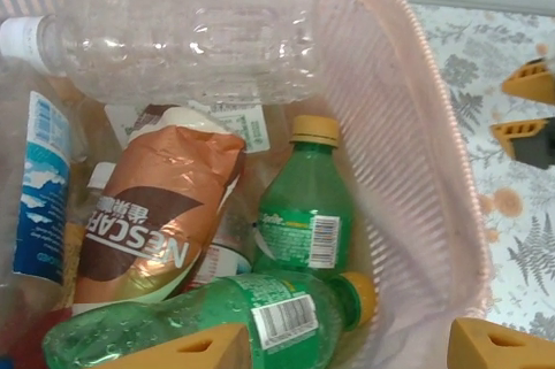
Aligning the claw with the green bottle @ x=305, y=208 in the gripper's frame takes 2.5 centimetres left and 6.5 centimetres down.
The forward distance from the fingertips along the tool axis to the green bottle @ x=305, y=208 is 17.1 centimetres.
